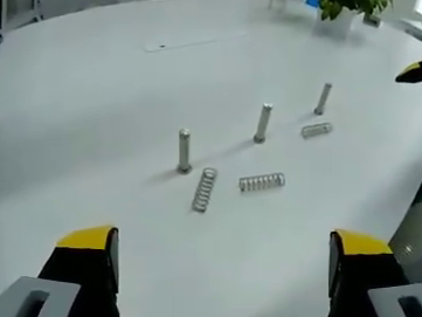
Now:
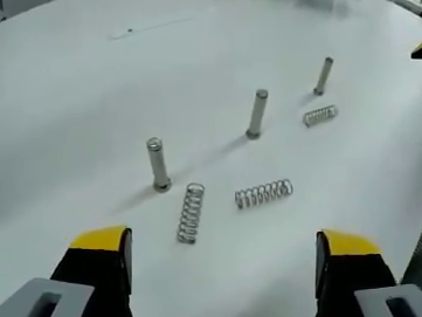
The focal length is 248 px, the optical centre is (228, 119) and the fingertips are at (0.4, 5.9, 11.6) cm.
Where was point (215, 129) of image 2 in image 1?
[228, 131]
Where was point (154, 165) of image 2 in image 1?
[181, 150]
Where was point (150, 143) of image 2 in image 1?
[182, 131]
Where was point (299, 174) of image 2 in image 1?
[293, 172]
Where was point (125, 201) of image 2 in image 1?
[151, 179]
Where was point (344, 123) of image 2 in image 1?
[337, 138]
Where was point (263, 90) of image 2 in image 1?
[269, 105]
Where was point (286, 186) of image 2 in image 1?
[280, 179]
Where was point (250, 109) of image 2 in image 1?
[258, 119]
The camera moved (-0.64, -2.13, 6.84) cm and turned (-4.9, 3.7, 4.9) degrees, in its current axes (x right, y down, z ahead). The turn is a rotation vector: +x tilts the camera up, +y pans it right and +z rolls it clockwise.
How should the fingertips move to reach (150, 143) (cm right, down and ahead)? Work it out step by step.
In image 1: (182, 131)
Lens distortion: small
Without the rotation = (182, 131) rotated by (4.9, -3.7, -4.9) degrees = (166, 114)
Disparity in y = 114 - 143 = -29 px
Pixels from centre = 114 - 119 = -5 px
Depth = (focal length * move down - pixels from centre * move ahead) / disparity = (248 * (-2.13) - (-5) * 6.84) / (-29) = (-528.24 - (-34.2)) / (-29) = -494.04 / (-29) = 17.0 cm
Right of the camera ≈ -5.6 cm
Down from the camera ≈ 1.7 cm
From the fingertips = (right, down, depth) - fingertips = (-5.6, 1.7, 17.0) - (0.4, 5.9, 11.6) = (-6.0, -4.2, 5.4) cm
If I closed now, would that point be between the fingertips? no
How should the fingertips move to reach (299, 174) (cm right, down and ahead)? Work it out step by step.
In image 1: (293, 172)
Lens distortion: small
Without the rotation = (293, 172) rotated by (4.9, -3.7, -4.9) degrees = (279, 145)
Disparity in y = 145 - 174 = -29 px
Pixels from centre = 145 - 119 = 26 px
Depth = (focal length * move down - pixels from centre * move ahead) / disparity = (248 * (-2.13) - 26 * 6.84) / (-29) = (-528.24 - 177.84) / (-29) = -706.08 / (-29) = 24.3 cm
Right of the camera ≈ 7.3 cm
Down from the camera ≈ 5.6 cm
From the fingertips = (right, down, depth) - fingertips = (7.3, 5.6, 24.3) - (0.4, 5.9, 11.6) = (6.9, -0.3, 12.7) cm
If I closed now, would that point be between the fingertips? no
